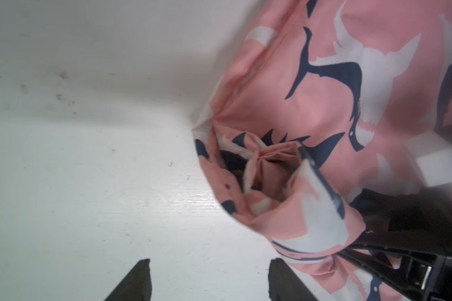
1. how far left or right do the fingers have to go to be in line with the pink cloth at (355,67)
Give it in inches. Reply in plain English.
Seen from the wrist camera, the pink cloth at (355,67) is offset from the fingertips by 4.9 inches to the right.
2. In this picture, how far from the camera is the pink cloth at (355,67) (inches)? Reply in plain English.
The distance from the camera to the pink cloth at (355,67) is 6.7 inches.
